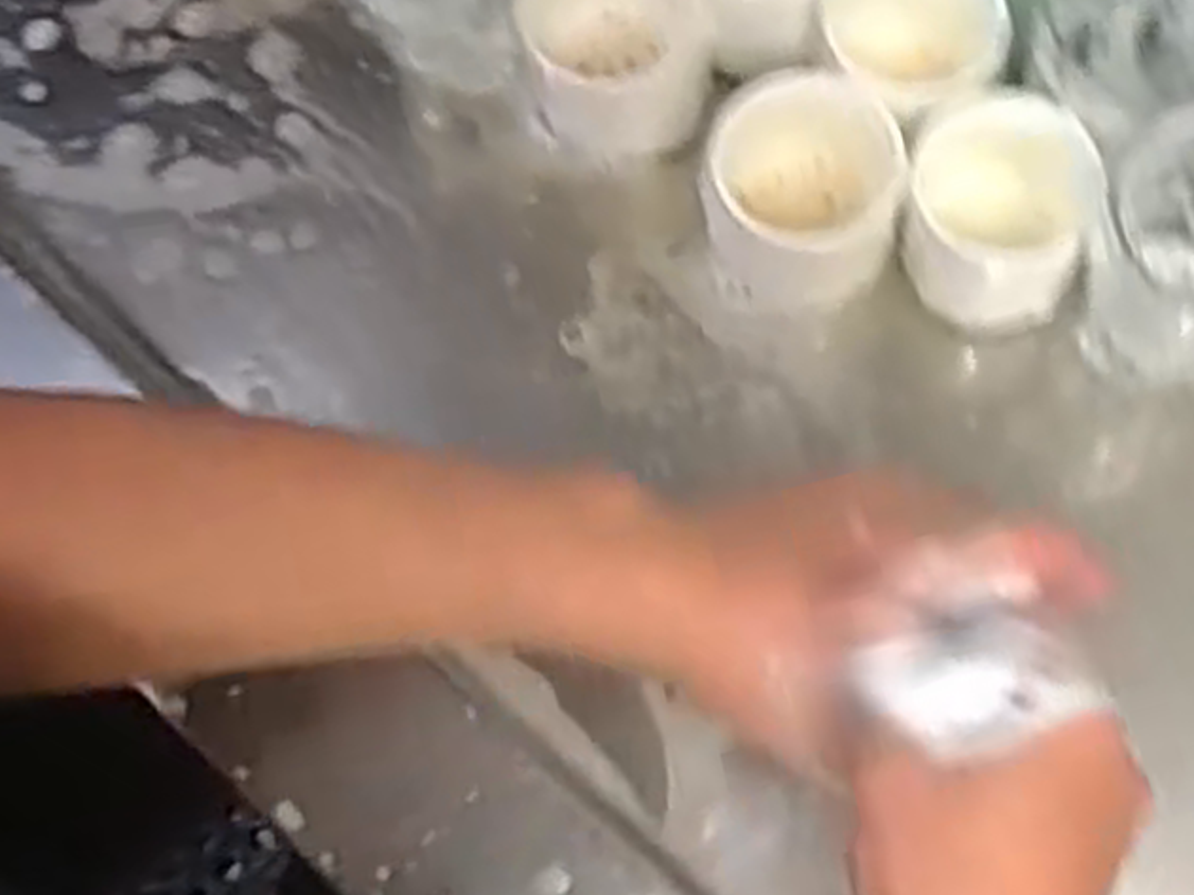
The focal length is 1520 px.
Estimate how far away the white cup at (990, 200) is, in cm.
55.5
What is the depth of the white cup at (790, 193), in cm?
55.5
